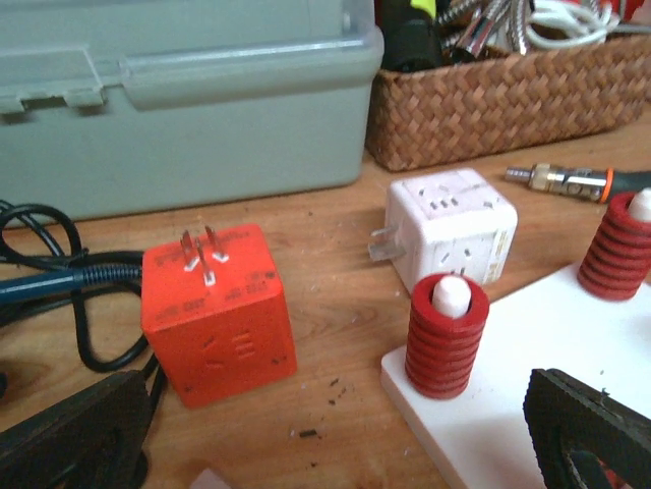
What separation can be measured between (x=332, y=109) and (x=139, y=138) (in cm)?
13.4

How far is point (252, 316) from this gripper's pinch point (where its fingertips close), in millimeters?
83

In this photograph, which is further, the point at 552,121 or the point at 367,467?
the point at 552,121

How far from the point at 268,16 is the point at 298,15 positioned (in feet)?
0.063

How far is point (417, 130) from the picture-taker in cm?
32.6

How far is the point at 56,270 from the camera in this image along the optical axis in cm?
23.5

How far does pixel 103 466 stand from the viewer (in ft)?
0.267

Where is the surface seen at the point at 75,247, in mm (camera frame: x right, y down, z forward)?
(-158, -1, 242)

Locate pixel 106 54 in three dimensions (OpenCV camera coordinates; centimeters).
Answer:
(-13.9, -12.0, 24.2)

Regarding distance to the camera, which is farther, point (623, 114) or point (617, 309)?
point (623, 114)

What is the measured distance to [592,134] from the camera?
0.395 metres

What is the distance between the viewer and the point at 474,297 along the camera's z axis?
15.3cm

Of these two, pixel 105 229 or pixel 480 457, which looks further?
pixel 105 229

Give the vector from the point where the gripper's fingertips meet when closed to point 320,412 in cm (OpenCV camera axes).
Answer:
(-0.6, 4.5, 9.5)

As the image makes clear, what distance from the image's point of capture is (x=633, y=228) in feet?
0.613

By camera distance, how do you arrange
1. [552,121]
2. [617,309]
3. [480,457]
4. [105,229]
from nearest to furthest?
[480,457], [617,309], [105,229], [552,121]

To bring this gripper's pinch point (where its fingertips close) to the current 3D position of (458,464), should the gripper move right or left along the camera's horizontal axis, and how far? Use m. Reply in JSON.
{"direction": "right", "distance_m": 0.050}

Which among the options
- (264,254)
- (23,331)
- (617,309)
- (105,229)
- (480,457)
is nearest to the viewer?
(480,457)

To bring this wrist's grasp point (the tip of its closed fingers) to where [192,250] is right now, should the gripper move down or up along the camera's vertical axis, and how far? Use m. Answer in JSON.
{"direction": "up", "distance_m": 0.033}

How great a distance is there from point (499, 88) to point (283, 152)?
0.184 metres

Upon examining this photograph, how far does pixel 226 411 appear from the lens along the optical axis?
7.62 inches

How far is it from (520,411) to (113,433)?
161 mm

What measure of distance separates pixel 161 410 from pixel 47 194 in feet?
0.653

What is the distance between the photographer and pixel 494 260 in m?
0.228

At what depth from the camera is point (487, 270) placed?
0.233m

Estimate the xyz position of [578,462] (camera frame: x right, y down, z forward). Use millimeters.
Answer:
(50, 43, 80)

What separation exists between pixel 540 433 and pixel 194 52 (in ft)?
0.856
